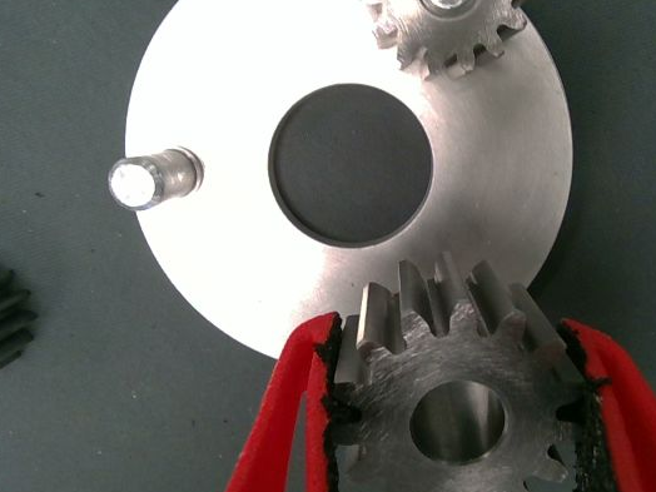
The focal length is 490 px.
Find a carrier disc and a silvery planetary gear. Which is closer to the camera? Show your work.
Carrier disc: at (242, 73), depth ≈ 14.1 cm
Silvery planetary gear: at (458, 404), depth ≈ 8.4 cm
Depths: 8.4 < 14.1
Answer: silvery planetary gear
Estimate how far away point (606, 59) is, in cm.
14.9
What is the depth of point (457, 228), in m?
0.152
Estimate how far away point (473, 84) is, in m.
0.144
